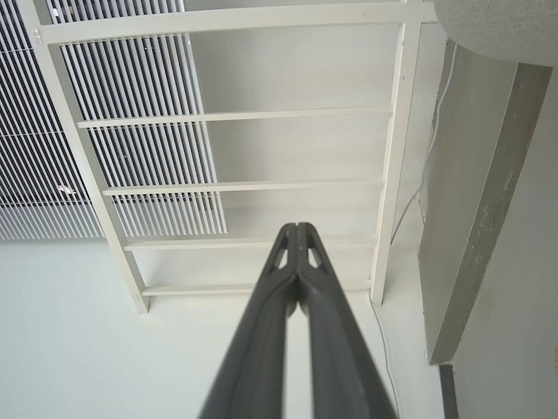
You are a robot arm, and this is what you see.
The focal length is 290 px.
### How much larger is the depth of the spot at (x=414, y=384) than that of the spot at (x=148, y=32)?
27.3 cm

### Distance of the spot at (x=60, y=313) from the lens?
108.2 cm

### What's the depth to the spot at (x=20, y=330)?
107.1 cm

